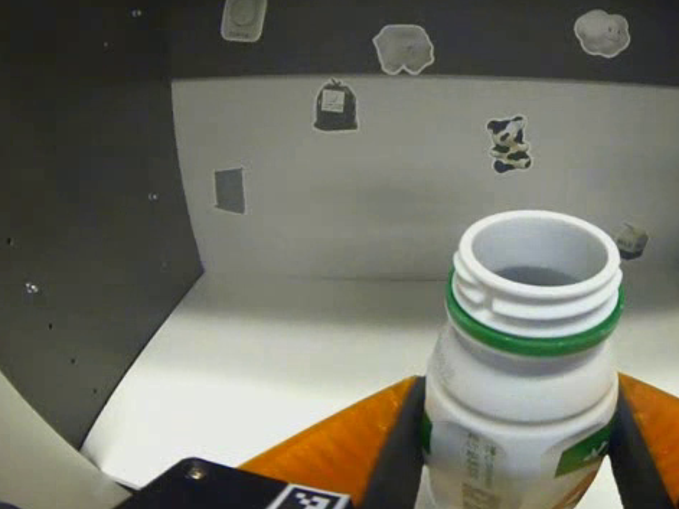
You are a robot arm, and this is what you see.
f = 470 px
Depth of the spot at pixel (398, 94) from the viewer?
(A) 34.0 cm
(B) 72.8 cm
A
How far is the spot at pixel (196, 205) from where the picture was taken?
(A) 43.1 cm
(B) 81.5 cm
A
Give the depth of the spot at pixel (228, 120) relative to the camera.
(A) 60.5 cm
(B) 95.9 cm
(C) 38.2 cm
C
Give me the depth of the spot at pixel (362, 32).
(A) 32.0 cm
(B) 53.7 cm
(C) 90.3 cm
(D) 151.6 cm
A
